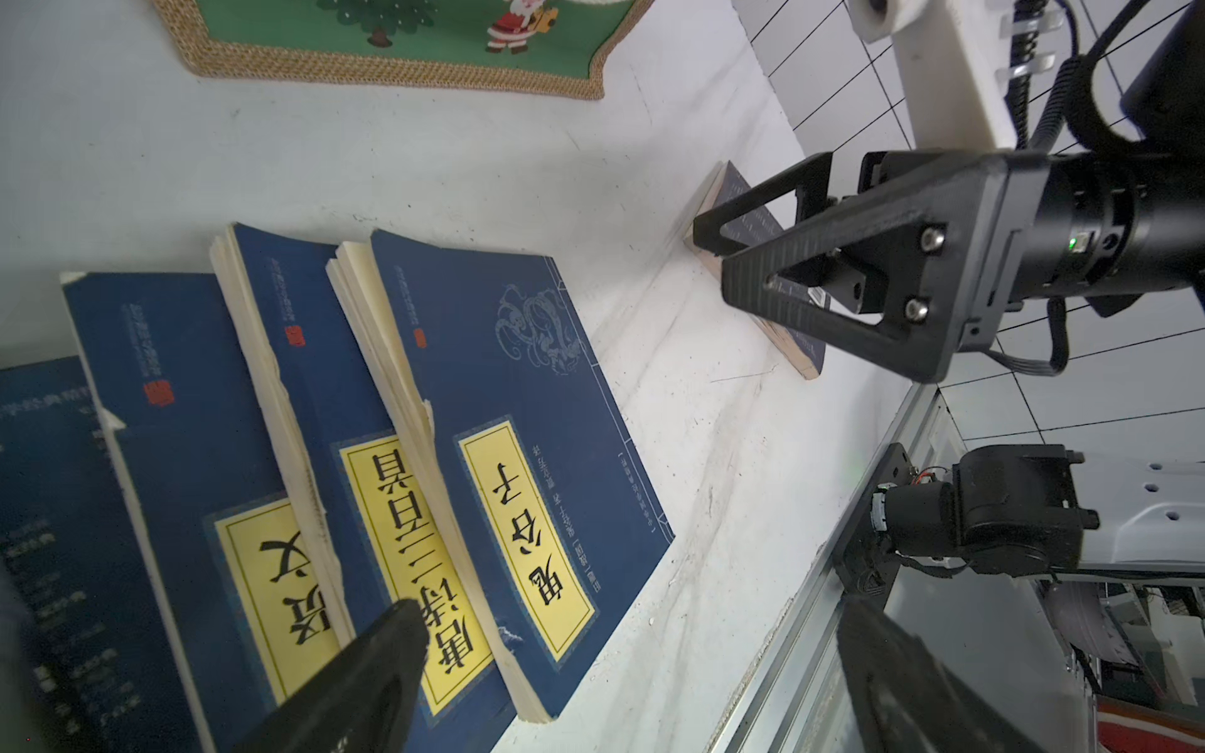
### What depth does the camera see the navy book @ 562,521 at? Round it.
About 8 in.

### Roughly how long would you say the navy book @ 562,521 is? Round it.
7 in.

